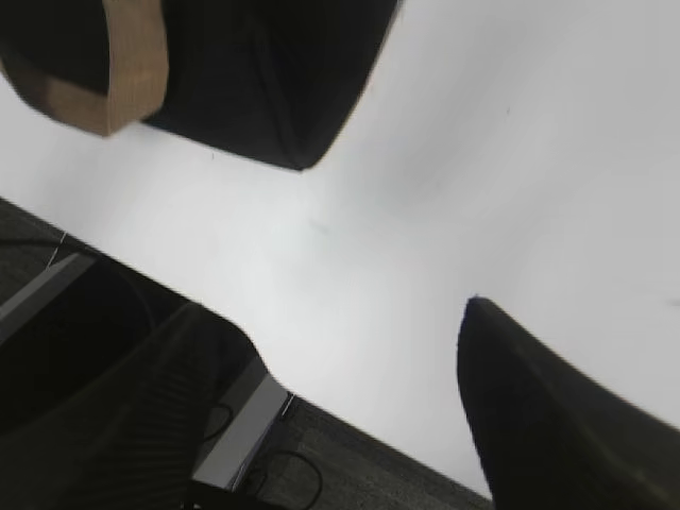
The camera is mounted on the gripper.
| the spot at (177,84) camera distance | 25.4 cm |
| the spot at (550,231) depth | 33.7 cm |
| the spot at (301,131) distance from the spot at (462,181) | 11.4 cm |
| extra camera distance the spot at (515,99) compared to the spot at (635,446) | 26.3 cm |
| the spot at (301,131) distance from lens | 28.9 cm |
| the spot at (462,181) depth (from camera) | 33.7 cm |
